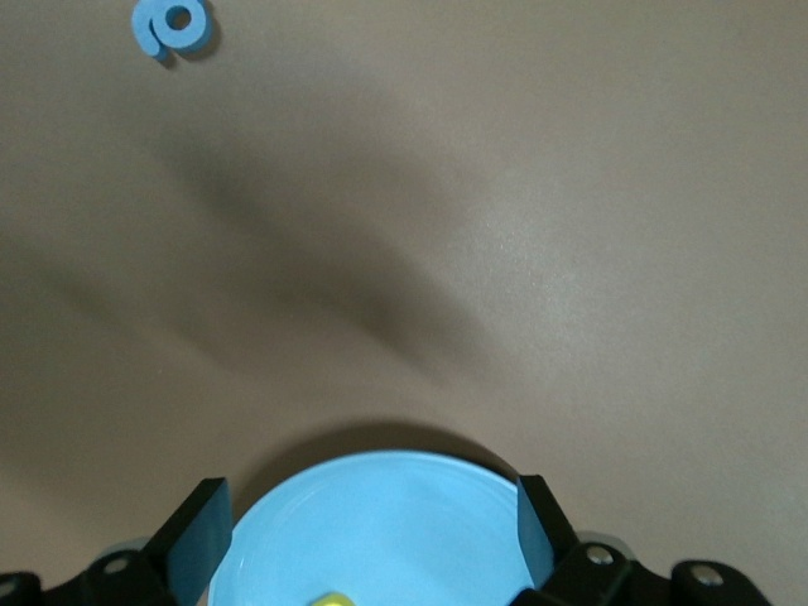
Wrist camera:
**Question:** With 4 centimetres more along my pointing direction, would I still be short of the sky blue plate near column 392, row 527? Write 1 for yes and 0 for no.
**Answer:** 1

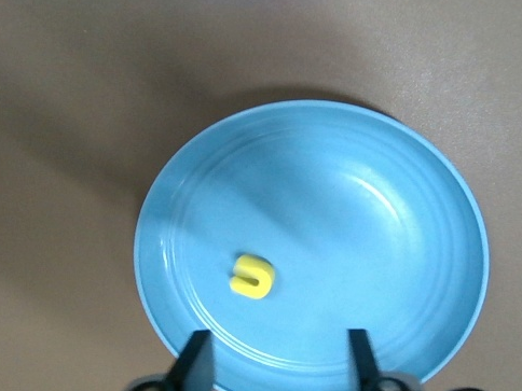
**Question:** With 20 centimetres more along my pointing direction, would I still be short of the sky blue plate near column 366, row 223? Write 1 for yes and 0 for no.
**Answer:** 0

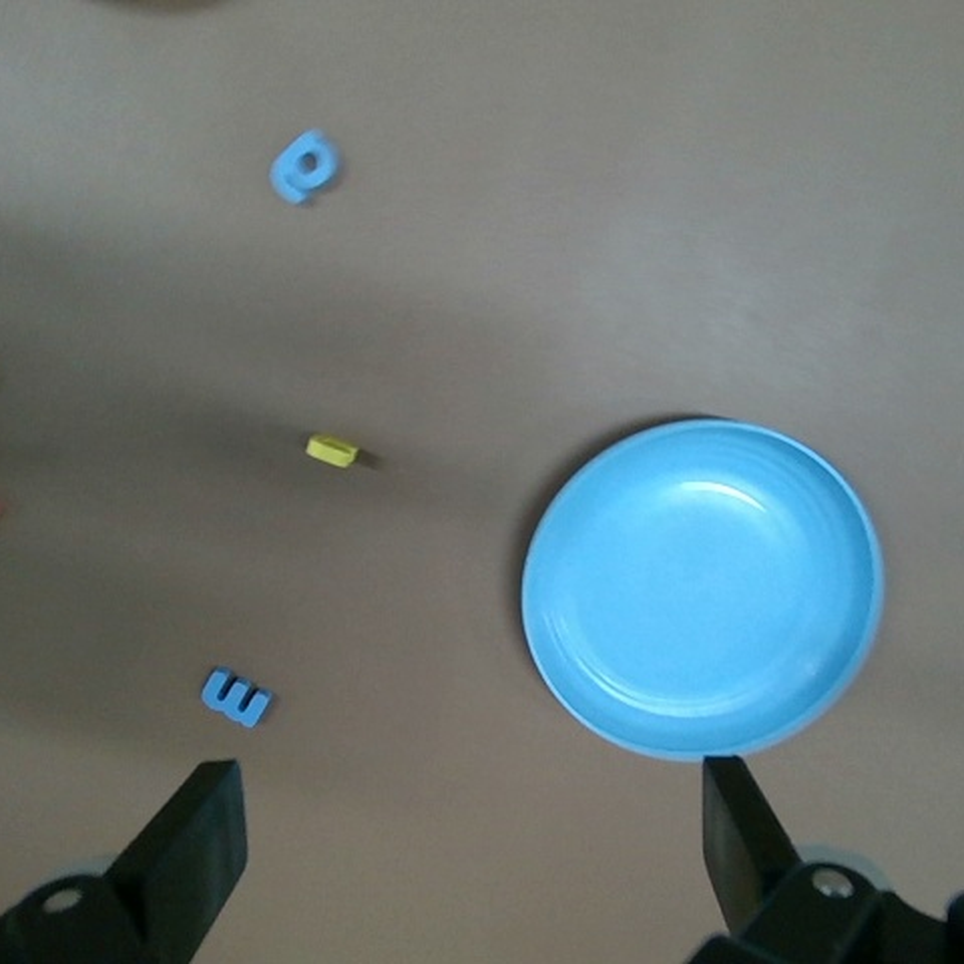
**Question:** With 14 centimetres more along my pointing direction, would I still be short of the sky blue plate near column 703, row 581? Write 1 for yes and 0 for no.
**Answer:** 1

